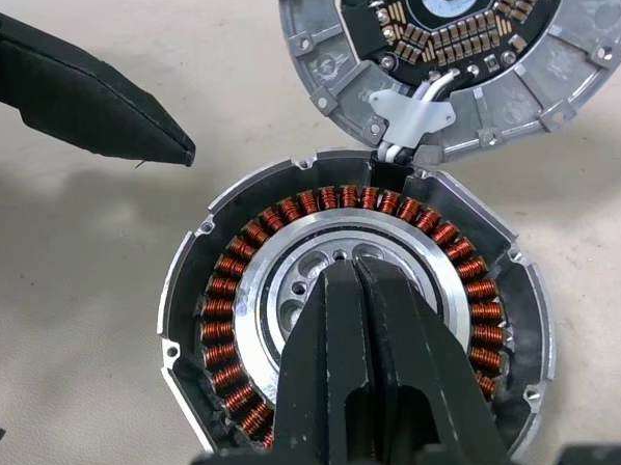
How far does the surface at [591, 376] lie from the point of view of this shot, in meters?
0.119 meters

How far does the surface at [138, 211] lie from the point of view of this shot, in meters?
0.149 meters

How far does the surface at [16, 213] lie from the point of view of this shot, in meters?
0.151 meters

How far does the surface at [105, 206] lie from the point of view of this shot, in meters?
0.151 meters

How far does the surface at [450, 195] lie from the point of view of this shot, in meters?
0.120 meters

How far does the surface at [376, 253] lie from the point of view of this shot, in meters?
0.114 meters

